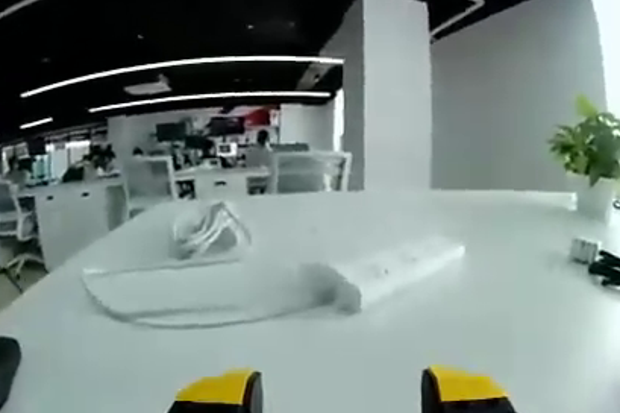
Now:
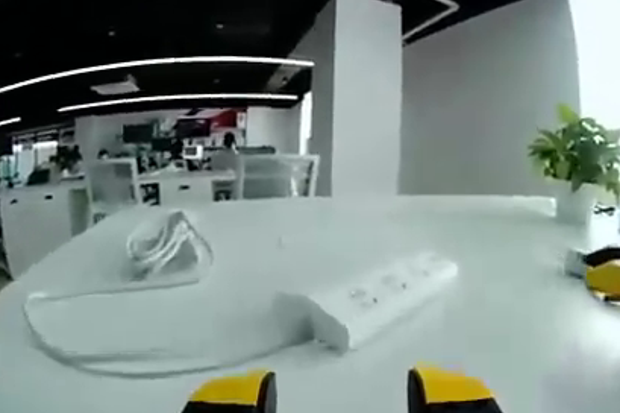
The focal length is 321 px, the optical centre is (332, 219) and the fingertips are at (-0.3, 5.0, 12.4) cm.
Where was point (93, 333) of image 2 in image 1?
[145, 298]
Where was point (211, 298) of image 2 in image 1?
[249, 272]
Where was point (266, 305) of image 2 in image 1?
[295, 277]
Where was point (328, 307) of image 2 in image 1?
[348, 277]
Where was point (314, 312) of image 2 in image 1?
[337, 280]
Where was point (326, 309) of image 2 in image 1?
[347, 278]
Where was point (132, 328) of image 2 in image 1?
[181, 294]
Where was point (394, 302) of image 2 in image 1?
[404, 274]
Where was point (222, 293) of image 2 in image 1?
[258, 268]
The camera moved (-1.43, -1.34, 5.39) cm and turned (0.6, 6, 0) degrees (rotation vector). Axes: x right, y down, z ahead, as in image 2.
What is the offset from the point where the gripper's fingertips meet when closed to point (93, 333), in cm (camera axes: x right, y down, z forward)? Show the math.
In image 1: (145, 298)
Lens distortion: too large to triangulate
Depth by eye: about 20.0 cm
Right of the camera: about -20.0 cm
Down from the camera: about 9.5 cm
From the fingertips = (right, down, depth) - fingertips = (-20.0, 9.5, 20.0) - (-0.3, 5.0, 12.4) = (-19.7, 4.5, 7.6) cm
Would the fingertips close on that exact spot? no
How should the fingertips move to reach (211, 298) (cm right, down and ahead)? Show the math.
In image 1: (249, 272)
Lens distortion: too large to triangulate
Depth by eye: about 28.9 cm
Right of the camera: about -11.8 cm
Down from the camera: about 7.6 cm
From the fingertips = (right, down, depth) - fingertips = (-11.8, 7.6, 28.9) - (-0.3, 5.0, 12.4) = (-11.5, 2.6, 16.5) cm
Would the fingertips close on that exact spot? no
